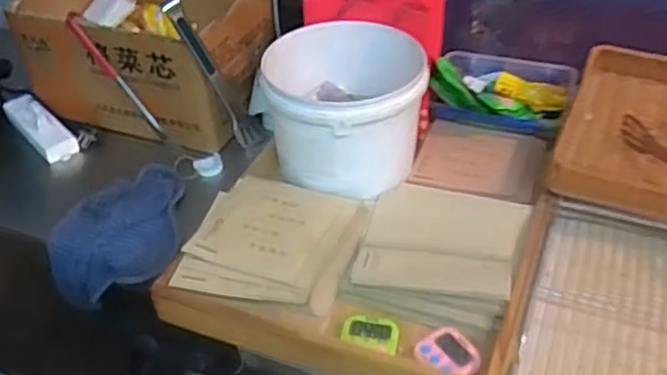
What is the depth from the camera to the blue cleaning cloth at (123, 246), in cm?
100.5
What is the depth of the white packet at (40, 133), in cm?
115.9
